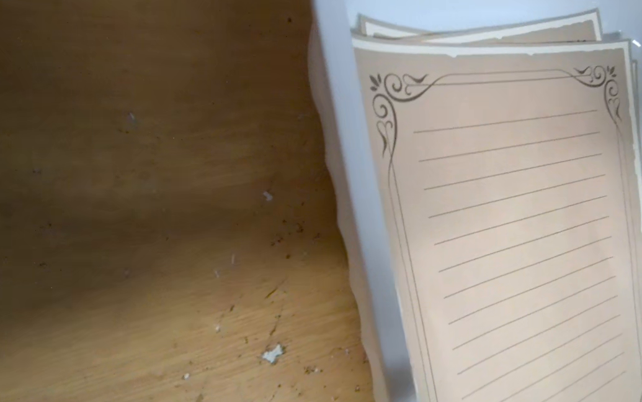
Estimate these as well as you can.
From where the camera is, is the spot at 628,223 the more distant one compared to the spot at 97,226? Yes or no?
yes

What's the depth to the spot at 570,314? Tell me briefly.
About 20.3 centimetres from the camera.

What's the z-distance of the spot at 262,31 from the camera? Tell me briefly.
Roughly 17.4 centimetres from the viewpoint.

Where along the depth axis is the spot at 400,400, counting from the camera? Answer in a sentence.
It's about 10.3 centimetres away.

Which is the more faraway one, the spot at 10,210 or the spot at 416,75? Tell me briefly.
The spot at 416,75.

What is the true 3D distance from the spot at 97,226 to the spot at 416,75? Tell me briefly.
Around 12.6 centimetres.

